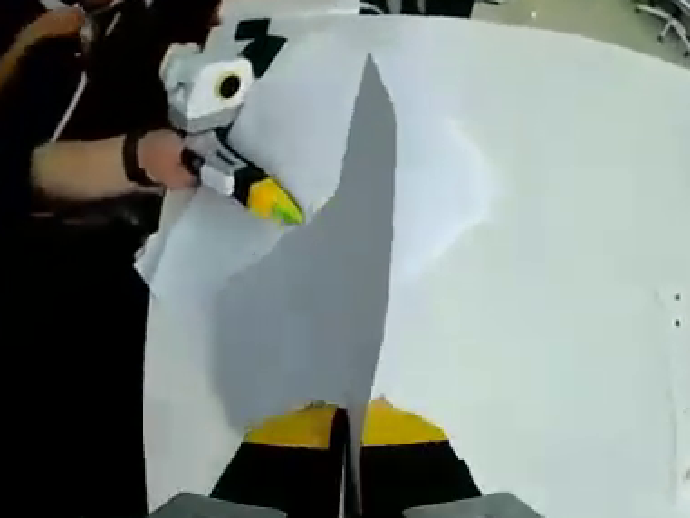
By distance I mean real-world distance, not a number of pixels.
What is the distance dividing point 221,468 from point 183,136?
30.1cm

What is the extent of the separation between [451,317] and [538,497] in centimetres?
20.4

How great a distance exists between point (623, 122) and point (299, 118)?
0.48m

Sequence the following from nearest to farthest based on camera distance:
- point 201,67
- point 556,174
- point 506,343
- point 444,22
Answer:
point 201,67
point 506,343
point 556,174
point 444,22

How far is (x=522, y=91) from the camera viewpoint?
442 mm

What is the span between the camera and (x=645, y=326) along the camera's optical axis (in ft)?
1.08

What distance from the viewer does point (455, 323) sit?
1.113 feet

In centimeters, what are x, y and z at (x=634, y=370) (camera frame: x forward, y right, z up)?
(31.2, 31.1, -12.7)

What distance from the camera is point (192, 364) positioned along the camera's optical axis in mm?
323

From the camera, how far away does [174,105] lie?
11.43 inches

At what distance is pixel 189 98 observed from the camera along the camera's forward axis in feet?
0.91

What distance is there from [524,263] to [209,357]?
1.044 feet

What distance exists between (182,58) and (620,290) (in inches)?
19.63

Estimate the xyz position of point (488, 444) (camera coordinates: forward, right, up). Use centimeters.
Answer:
(29.9, 12.8, -17.0)

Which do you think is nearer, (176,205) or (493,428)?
(493,428)

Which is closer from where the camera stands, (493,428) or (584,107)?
(493,428)

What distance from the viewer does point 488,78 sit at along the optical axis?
44.9cm

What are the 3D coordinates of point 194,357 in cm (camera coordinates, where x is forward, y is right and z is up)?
(32.6, -13.8, -9.3)

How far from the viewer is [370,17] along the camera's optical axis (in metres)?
0.49

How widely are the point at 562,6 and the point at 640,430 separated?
8.826 ft

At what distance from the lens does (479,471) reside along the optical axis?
0.29 meters

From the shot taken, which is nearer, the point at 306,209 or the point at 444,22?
the point at 306,209

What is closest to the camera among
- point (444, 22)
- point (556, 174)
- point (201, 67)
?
point (201, 67)
